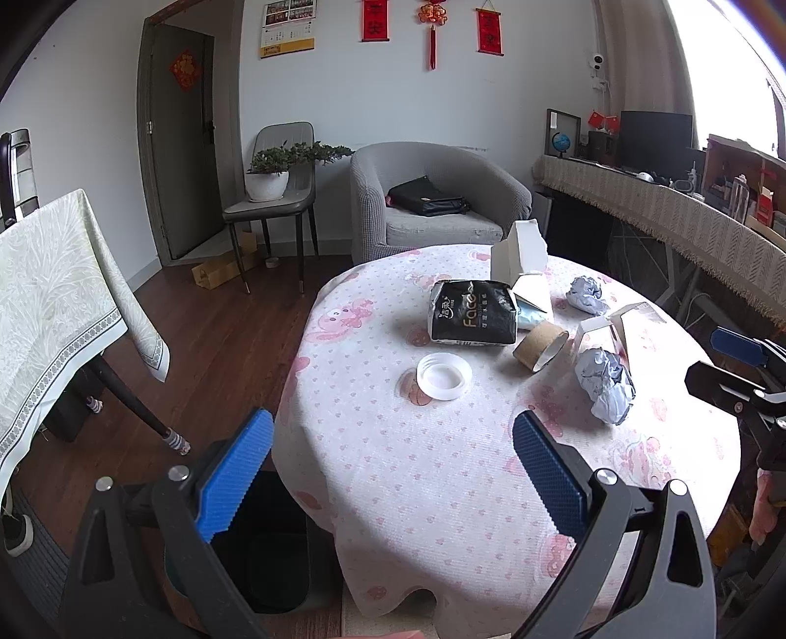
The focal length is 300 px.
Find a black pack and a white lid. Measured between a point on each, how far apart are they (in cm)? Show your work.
Black pack: at (474, 319), depth ≈ 24.0 cm
White lid: at (445, 378), depth ≈ 21.6 cm
Difference across the image ≈ 5.2 cm
Depth difference = 24.0 - 21.6 = 2.4 cm
Total distance = √(difference across the image² + depth difference²) = √(5.2² + 2.4²) = 5.7 cm
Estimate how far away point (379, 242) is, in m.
1.070
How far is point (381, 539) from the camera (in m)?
0.125
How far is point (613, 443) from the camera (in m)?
0.161
